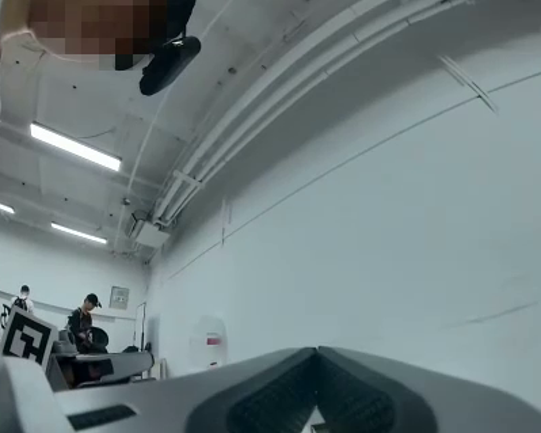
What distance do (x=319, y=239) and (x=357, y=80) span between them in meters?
1.390

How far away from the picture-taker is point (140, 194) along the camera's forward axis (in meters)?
3.287

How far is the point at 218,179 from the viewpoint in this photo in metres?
2.669

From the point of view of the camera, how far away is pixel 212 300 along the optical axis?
6.400ft

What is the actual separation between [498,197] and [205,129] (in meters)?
2.728

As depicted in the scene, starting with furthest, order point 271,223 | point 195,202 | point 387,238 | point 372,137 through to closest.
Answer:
point 195,202 > point 271,223 > point 372,137 > point 387,238

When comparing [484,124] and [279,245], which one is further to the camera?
[279,245]

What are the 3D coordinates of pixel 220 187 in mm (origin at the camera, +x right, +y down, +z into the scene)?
(-614, -350, 2565)

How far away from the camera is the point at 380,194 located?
1052mm

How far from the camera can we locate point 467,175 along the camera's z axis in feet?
2.377

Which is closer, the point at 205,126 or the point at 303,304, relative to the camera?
the point at 303,304

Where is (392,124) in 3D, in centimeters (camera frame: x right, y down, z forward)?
(74.9, -62.5, 113.5)

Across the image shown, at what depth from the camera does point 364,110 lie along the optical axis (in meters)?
1.346

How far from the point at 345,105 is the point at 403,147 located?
696 mm

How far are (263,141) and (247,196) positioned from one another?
620 millimetres

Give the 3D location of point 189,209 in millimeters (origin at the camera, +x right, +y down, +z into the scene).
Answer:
(-1251, -120, 3187)

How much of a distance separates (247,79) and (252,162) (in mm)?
870

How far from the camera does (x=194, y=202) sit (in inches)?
122.31

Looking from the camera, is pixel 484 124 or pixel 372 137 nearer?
pixel 484 124

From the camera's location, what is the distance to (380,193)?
105.5cm

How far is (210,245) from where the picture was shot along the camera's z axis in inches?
90.12

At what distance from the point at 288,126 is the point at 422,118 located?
123.0 centimetres

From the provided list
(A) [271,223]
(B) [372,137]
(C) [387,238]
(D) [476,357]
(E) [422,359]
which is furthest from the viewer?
(A) [271,223]
